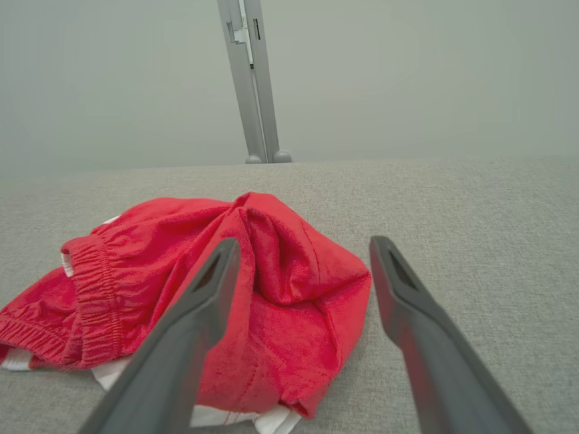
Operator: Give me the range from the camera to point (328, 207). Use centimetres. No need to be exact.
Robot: Point (328, 207) appears at a camera distance of 31cm.
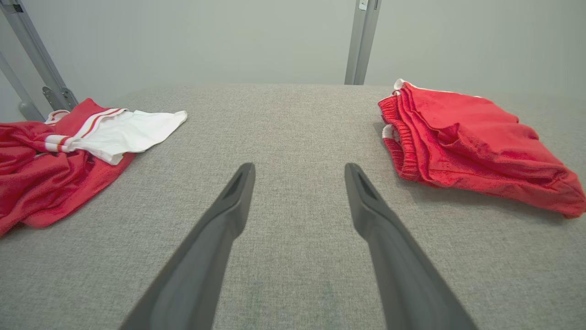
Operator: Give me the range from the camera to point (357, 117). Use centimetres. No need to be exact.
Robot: Point (357, 117) appears at a camera distance of 32cm.
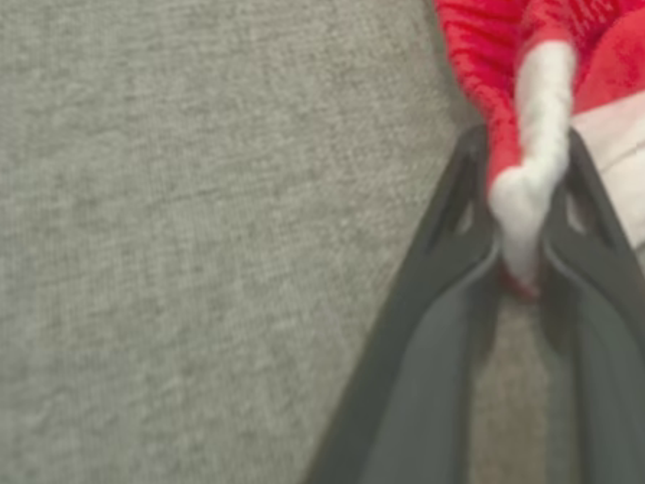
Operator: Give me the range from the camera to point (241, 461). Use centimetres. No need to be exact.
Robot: Point (241, 461) appears at a camera distance of 9cm.
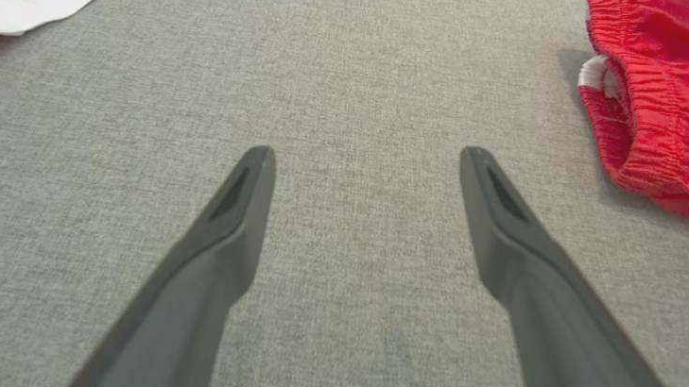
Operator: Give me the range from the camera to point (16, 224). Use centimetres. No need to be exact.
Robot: Point (16, 224) appears at a camera distance of 16cm.
